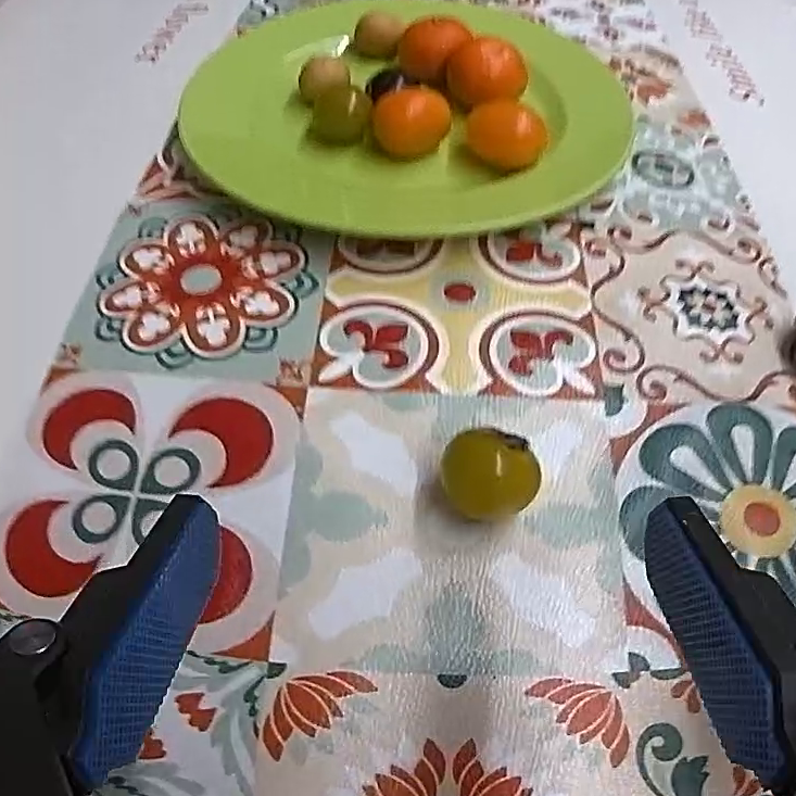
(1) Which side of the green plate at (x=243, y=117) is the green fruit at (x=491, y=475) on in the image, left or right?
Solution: Right.
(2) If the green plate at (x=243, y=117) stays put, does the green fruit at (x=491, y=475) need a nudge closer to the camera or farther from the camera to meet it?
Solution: Farther.
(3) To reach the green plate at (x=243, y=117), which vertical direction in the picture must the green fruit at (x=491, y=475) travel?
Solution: Up.
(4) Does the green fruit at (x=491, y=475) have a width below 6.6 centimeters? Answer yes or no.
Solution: Yes.
